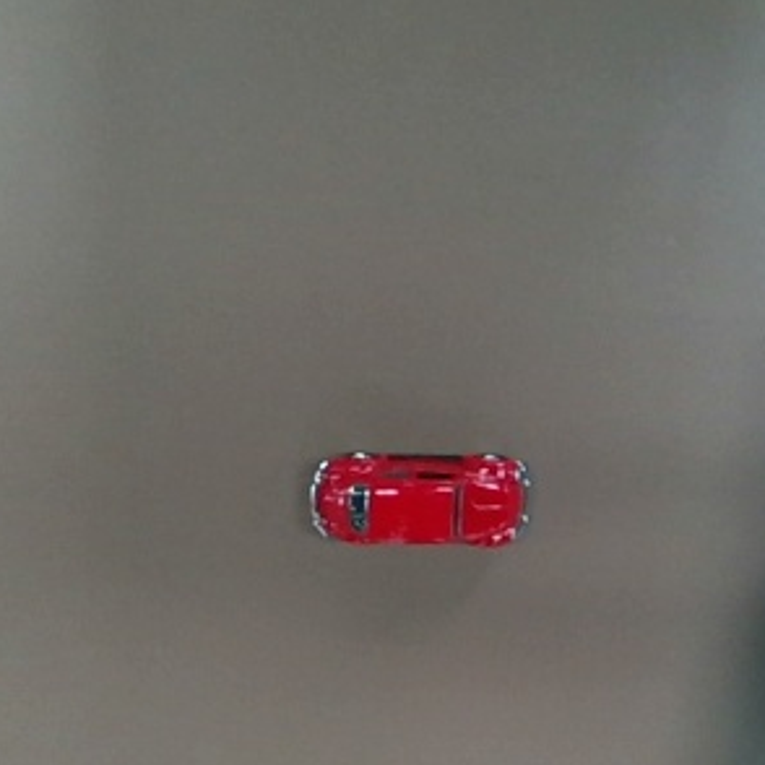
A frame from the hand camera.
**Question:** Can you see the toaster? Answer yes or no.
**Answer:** No.

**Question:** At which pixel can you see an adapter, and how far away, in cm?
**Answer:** No adapter in view, so I can't say.

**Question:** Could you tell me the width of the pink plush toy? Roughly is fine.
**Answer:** I don't see the pink plush toy anywhere in the frame.

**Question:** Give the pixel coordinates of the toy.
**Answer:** x=420, y=500

